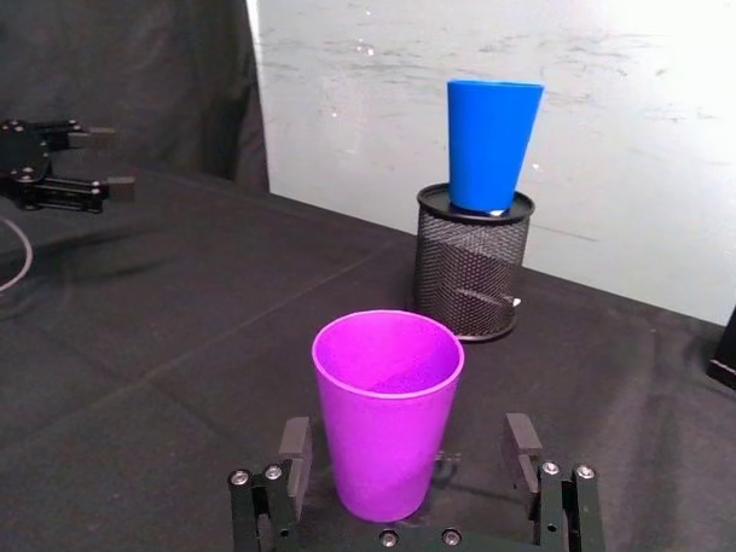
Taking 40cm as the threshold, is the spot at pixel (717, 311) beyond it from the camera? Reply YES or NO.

YES

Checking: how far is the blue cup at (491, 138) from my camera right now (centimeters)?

30.1cm or so.

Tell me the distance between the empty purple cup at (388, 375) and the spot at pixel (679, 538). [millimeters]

~152mm

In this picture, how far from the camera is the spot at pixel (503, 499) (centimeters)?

The depth is 23.1cm.

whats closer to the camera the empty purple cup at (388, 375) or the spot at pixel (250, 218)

That's the empty purple cup at (388, 375).

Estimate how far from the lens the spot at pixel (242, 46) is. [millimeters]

The depth is 961mm.

